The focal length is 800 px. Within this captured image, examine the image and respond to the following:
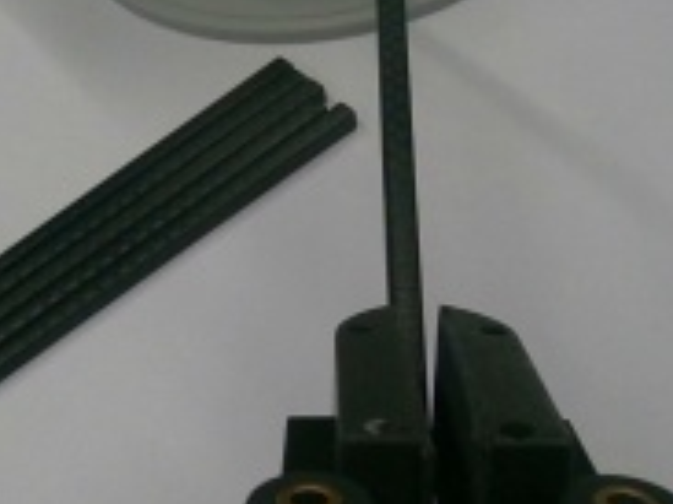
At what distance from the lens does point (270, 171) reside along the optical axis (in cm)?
20.2

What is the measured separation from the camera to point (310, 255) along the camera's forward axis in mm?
191

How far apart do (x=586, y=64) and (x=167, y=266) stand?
124mm

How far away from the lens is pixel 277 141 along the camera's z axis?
8.14 inches

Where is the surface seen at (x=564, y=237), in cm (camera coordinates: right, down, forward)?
(5.3, -0.3, 18.8)

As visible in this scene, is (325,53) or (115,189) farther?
(325,53)

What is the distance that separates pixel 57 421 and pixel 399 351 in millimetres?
109

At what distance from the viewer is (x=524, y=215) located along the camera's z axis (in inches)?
7.58

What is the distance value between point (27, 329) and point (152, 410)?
0.04 metres

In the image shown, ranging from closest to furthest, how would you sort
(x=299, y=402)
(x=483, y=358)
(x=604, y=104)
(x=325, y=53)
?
(x=483, y=358) < (x=299, y=402) < (x=604, y=104) < (x=325, y=53)

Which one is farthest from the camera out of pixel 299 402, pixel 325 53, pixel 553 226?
pixel 325 53

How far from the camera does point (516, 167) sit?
0.20 m

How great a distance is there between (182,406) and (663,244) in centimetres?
11.5

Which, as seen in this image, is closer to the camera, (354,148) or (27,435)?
(27,435)

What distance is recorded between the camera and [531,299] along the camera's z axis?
17.9cm

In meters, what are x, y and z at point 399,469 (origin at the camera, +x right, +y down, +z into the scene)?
(0.006, 0.020, 0.074)

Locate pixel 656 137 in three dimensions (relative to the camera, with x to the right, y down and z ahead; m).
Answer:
(0.080, -0.028, 0.203)

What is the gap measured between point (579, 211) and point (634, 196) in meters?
0.01

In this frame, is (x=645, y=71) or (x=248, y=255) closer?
(x=248, y=255)

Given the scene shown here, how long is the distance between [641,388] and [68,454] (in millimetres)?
122

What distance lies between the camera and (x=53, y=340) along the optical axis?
18.3 cm

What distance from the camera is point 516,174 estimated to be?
0.657 feet

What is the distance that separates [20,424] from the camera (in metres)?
0.17
